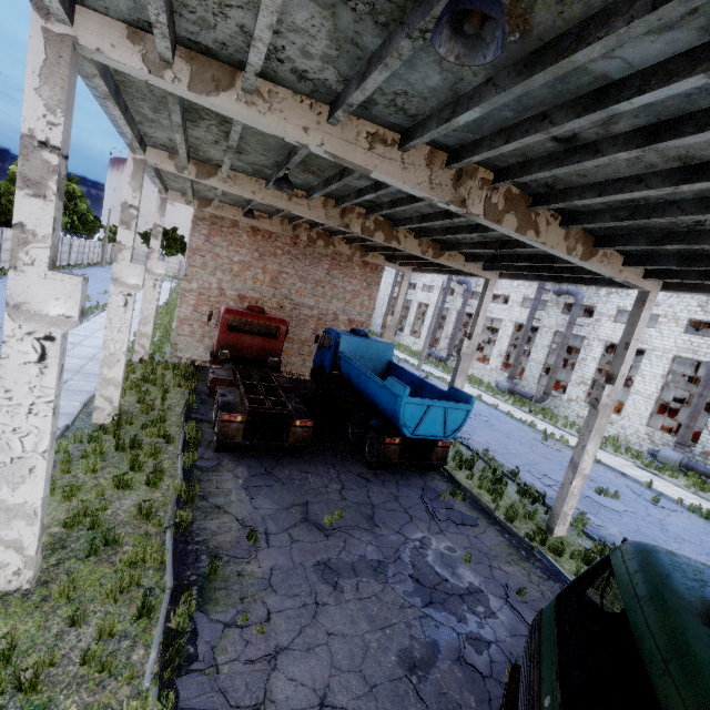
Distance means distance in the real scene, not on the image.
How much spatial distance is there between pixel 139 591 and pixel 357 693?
12.5 ft

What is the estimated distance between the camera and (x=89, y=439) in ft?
30.9

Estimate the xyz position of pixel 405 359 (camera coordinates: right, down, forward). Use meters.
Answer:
(5.40, 0.53, 38.00)

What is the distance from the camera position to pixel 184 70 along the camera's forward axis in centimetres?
465

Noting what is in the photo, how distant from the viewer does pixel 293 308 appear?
19.9m

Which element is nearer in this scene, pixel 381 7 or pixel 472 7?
pixel 472 7

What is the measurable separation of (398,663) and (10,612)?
19.1 ft

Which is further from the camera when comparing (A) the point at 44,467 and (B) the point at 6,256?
(B) the point at 6,256

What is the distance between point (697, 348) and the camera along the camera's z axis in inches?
895

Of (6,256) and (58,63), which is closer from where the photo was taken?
(58,63)

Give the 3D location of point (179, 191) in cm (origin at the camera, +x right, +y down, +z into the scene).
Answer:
(-782, -728, 1579)

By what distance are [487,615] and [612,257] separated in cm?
862

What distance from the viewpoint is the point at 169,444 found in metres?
10.5

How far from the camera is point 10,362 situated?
185 inches

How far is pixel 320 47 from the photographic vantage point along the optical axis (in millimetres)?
4145

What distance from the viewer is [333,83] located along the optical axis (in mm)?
4863

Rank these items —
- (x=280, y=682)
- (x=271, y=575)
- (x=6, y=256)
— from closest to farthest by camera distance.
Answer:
(x=280, y=682)
(x=271, y=575)
(x=6, y=256)

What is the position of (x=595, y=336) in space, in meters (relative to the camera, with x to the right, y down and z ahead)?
(19.31, -1.47, 28.55)

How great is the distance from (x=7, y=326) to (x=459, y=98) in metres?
6.57

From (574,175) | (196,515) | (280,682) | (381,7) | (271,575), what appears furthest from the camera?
(196,515)

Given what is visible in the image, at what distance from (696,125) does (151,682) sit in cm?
956

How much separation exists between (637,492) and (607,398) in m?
10.0

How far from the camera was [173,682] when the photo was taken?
15.6ft
